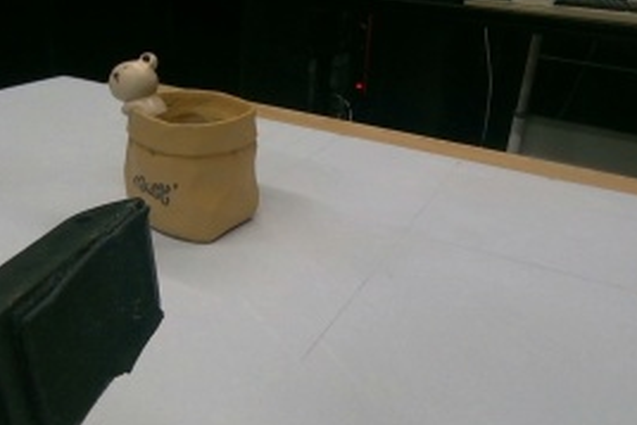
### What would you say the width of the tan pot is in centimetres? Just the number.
7.9

